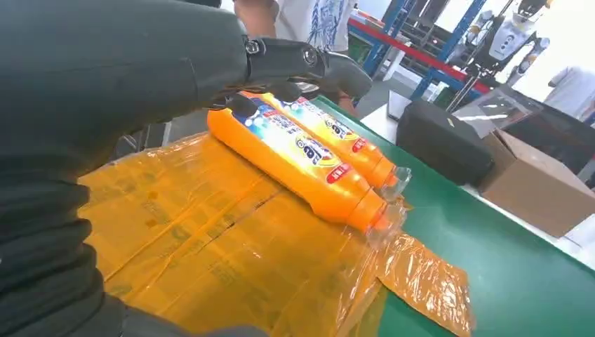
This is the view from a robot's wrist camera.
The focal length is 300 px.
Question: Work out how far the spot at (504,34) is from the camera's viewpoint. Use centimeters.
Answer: That's 252.1 centimeters.

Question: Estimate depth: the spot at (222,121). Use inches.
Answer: Its depth is about 16.3 inches.

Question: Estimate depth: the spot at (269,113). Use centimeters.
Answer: Maybe 41.2 centimeters.

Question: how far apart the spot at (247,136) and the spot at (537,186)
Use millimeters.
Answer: Straight line: 663 millimeters.

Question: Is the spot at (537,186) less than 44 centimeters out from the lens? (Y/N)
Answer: N

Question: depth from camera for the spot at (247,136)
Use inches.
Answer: Close to 15.8 inches.

